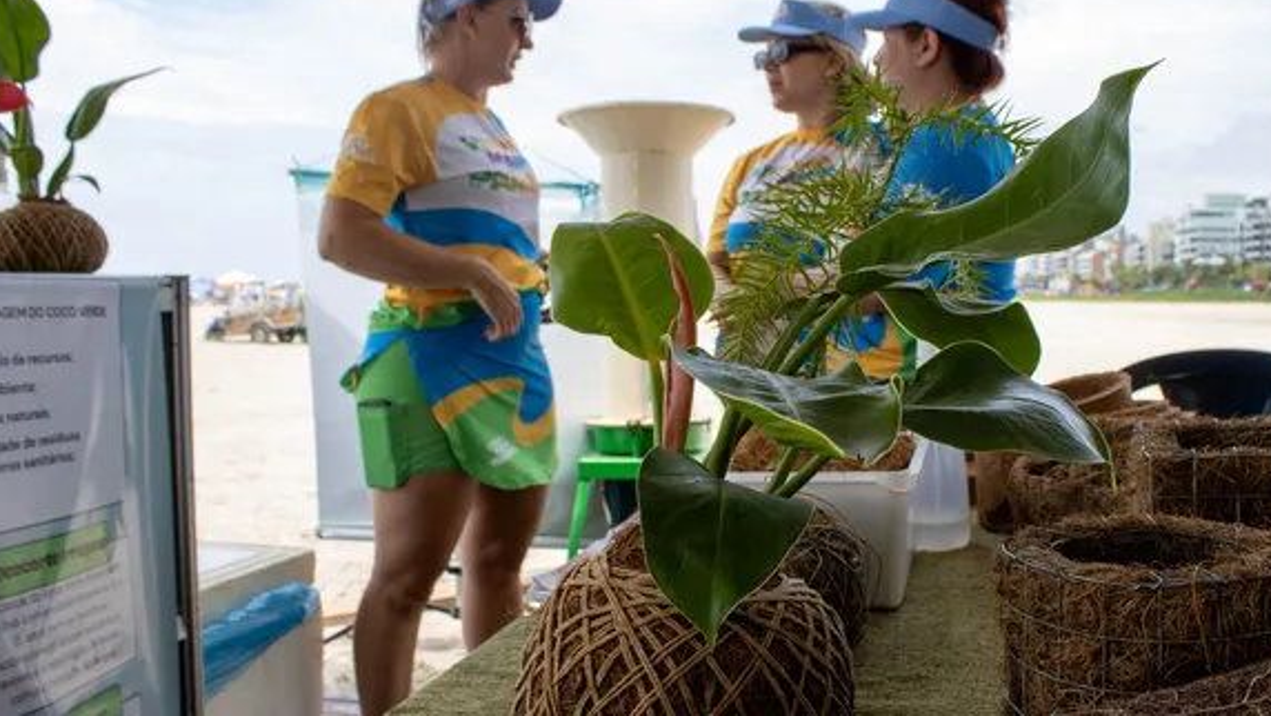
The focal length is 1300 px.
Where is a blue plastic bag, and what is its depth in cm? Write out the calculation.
Position in the image: (252, 632)
Edge pixels: (203, 672), (309, 585)
Apparent size = √((309 - 203)² + (672 - 585)²) = 137 px
Actual size ≈ 22.7 cm
Depth = focal length · actual size / apparent size = 1300 · 22.7 / 137 = 215.4 cm
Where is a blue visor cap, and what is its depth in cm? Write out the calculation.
Position in the image: (929, 16)
Edge pixels: (856, 12), (998, 32)
Apparent size = √((998 - 856)² + (32 - 12)²) = 143 px
Actual size ≈ 23.0 cm
Depth = focal length · actual size / apparent size = 1300 · 23.0 / 143 = 209.1 cm
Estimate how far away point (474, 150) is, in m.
2.266
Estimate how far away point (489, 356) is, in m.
2.249
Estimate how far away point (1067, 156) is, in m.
0.939
